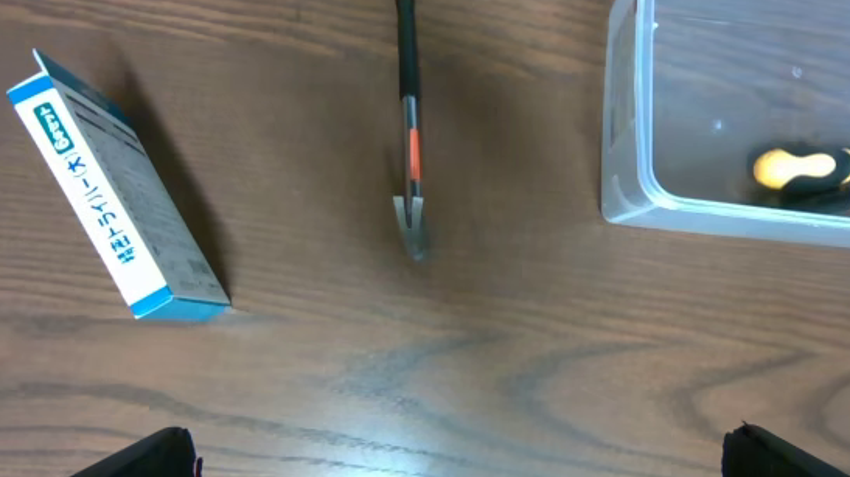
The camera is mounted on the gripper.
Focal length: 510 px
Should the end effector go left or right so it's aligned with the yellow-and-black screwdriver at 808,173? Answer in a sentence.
To center on the yellow-and-black screwdriver at 808,173, the arm must translate right.
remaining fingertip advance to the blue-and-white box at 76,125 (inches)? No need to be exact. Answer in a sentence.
In the gripper's forward direction, the gap from the tips to the blue-and-white box at 76,125 measures 7 inches.
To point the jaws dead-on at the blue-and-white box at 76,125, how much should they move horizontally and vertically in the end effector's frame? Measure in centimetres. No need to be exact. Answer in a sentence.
The sideways and vertical offset from the gripper's axis to the blue-and-white box at 76,125 is 20 centimetres left and 3 centimetres up.
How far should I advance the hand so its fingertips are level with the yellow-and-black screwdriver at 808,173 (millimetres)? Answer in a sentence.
Moving straight along its axis, the tool tip reaches the level of the yellow-and-black screwdriver at 808,173 after 272 millimetres.
